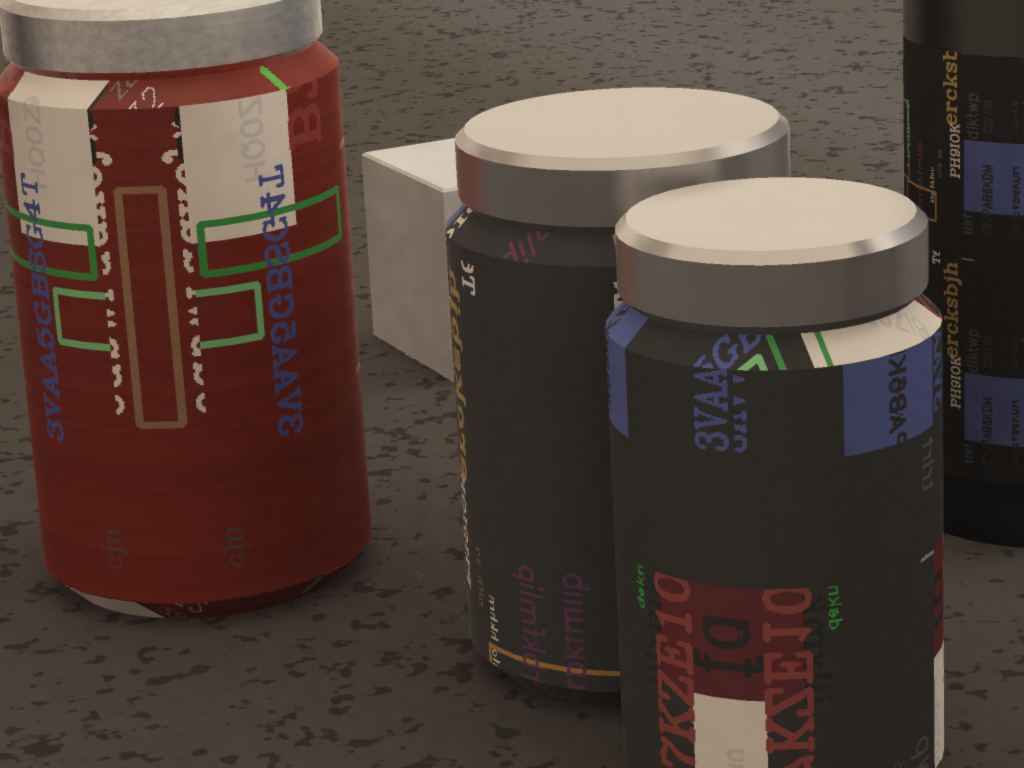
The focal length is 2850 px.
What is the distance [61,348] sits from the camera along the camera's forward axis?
2.021 ft

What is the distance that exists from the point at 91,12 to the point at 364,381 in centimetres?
21.9

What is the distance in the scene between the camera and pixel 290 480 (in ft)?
2.05

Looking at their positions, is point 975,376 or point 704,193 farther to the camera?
point 975,376

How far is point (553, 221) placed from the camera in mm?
544

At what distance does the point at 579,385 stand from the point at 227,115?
103 mm

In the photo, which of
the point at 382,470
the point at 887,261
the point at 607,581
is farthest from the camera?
the point at 382,470

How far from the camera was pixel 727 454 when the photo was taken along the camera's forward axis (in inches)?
19.44

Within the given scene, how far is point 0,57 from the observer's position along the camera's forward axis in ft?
4.19

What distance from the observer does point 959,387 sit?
64.4 centimetres

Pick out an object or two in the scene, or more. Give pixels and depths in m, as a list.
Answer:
- jar [777, 478]: 0.493 m

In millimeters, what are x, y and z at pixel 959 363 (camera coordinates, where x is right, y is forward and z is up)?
(101, 642, 5)

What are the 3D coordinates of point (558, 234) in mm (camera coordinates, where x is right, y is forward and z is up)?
(9, 547, 29)

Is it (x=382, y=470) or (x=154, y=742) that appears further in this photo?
(x=382, y=470)

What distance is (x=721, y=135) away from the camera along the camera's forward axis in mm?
552

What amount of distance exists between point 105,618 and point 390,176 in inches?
8.08

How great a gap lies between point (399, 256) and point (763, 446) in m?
0.32

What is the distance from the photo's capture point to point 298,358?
2.031 feet
